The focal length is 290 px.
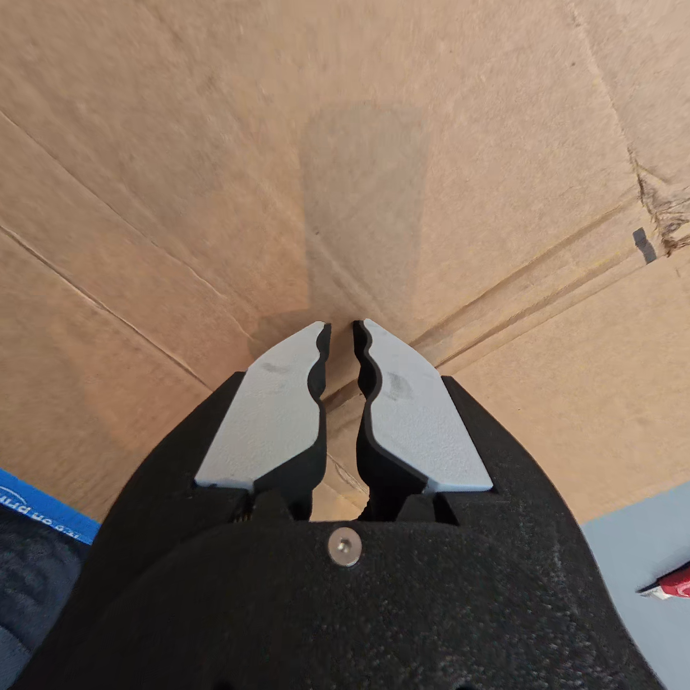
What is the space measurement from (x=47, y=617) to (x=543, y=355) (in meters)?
0.452

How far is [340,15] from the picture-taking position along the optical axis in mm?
96

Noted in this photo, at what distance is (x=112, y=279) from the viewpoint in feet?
0.480

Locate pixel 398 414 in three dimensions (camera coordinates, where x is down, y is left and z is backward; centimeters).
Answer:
(1.9, -1.5, -8.0)

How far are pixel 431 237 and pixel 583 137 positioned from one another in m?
0.063

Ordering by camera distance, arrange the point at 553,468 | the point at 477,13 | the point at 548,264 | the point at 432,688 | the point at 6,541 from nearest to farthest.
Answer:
the point at 432,688 → the point at 477,13 → the point at 548,264 → the point at 553,468 → the point at 6,541

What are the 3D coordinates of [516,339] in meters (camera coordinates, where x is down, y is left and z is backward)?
(-0.003, -0.089, -0.150)

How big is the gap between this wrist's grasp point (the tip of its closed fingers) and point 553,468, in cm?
17.2

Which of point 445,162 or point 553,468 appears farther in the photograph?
point 553,468

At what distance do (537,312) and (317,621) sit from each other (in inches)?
5.99

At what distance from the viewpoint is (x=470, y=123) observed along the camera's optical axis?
0.108m

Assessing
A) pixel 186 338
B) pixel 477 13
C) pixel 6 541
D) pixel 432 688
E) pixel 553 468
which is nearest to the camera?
pixel 432 688

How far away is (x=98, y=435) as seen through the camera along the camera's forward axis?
19.4 cm

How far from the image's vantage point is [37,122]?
117mm

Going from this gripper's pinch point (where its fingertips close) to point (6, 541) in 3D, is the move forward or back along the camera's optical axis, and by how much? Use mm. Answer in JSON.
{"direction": "forward", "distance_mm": 124}

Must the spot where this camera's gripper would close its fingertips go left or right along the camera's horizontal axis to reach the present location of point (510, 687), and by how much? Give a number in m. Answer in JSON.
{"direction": "right", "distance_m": 0.021}

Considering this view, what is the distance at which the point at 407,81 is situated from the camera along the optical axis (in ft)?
0.337

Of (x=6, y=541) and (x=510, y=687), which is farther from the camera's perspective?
(x=6, y=541)

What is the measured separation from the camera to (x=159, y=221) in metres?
0.133

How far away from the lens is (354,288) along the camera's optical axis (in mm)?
143

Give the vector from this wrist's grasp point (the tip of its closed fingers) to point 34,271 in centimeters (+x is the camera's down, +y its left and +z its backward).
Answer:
(-2.8, 15.7, -0.3)

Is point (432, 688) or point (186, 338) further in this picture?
point (186, 338)

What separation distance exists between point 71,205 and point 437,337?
0.184 meters

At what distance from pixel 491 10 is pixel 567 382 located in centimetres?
16.4

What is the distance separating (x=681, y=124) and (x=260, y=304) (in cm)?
18.3

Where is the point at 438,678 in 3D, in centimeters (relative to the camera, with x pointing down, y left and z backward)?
(4.3, -1.2, -3.7)

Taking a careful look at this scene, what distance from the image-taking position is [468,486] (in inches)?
2.50
